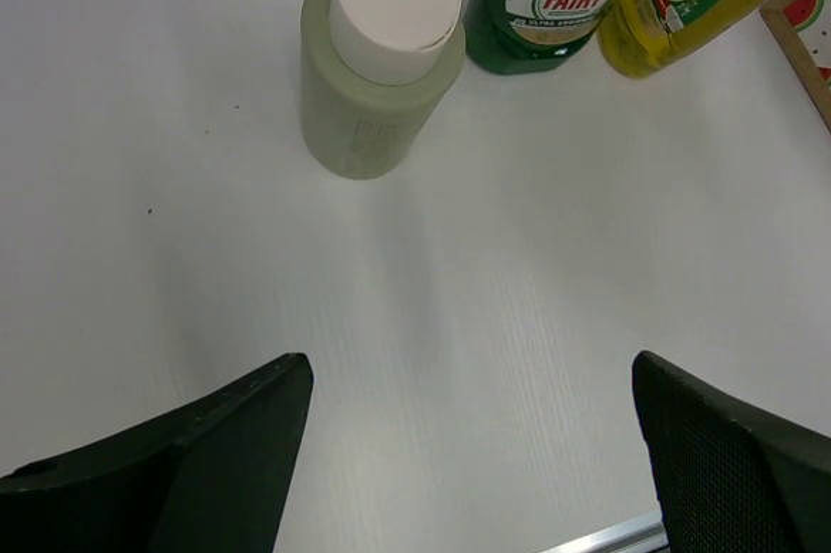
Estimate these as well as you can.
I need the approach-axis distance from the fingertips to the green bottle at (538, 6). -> 0.234 m.
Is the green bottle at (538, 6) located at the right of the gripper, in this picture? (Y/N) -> Y.
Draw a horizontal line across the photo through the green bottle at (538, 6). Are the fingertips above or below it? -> Below.
